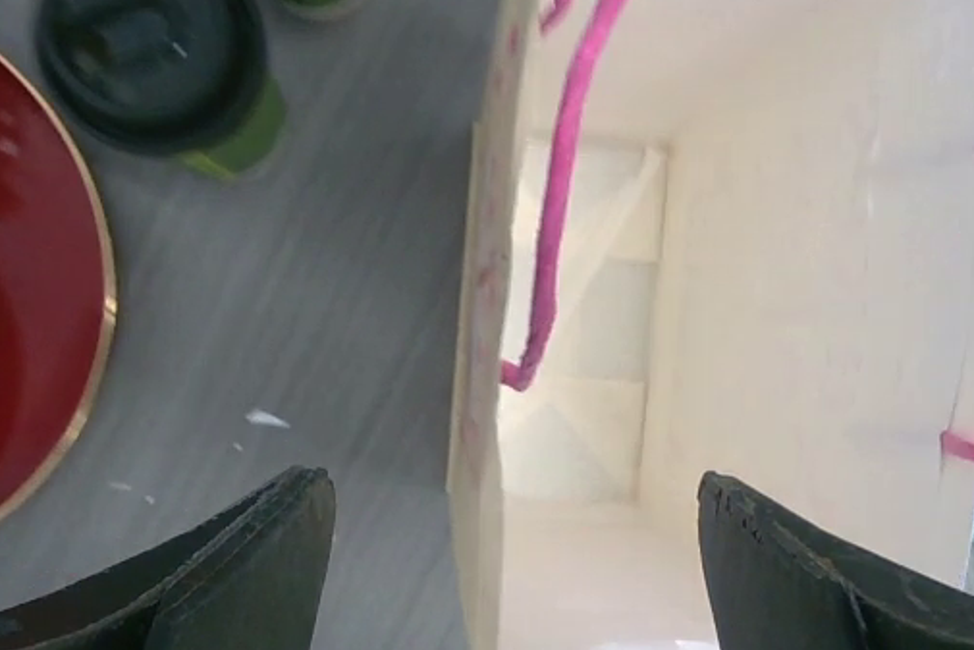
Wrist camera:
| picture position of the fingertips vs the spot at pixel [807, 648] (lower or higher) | Higher. |
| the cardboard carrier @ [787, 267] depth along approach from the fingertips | 0.132 meters. |
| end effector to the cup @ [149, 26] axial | 0.214 meters. |
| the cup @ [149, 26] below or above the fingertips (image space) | Above. |
